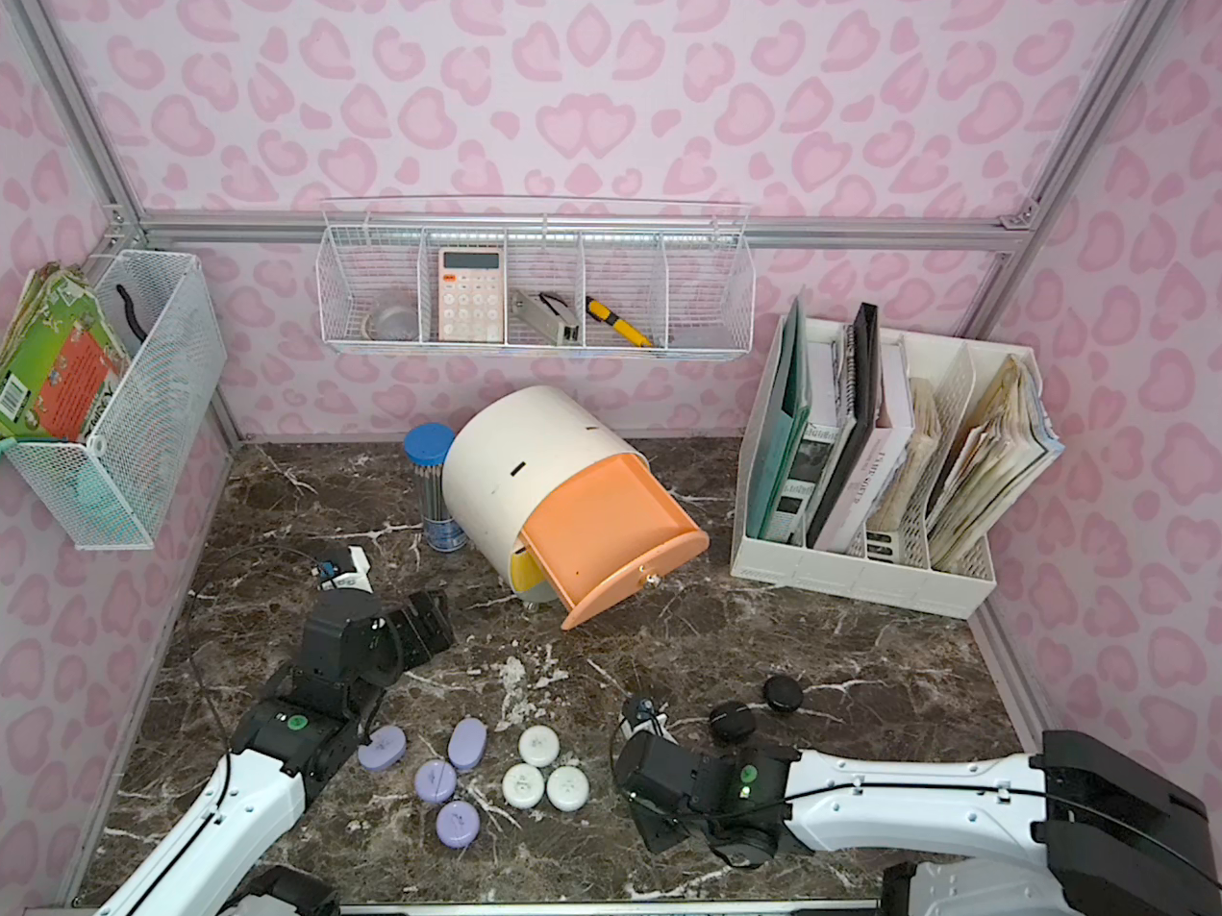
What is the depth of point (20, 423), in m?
0.700
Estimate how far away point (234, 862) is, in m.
0.499
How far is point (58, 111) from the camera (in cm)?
82.6
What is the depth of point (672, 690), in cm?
94.2
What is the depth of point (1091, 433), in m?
0.909
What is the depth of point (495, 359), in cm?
116.7
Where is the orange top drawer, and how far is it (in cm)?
(601, 532), 88.0 cm
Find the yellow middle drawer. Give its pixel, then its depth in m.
(525, 572), 0.886 m
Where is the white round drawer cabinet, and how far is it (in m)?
(508, 450), 0.931 m
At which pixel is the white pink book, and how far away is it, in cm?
(880, 468), 91.8 cm
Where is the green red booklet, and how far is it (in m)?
(60, 359), 0.747 m
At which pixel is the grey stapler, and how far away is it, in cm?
(556, 329), 91.2 cm
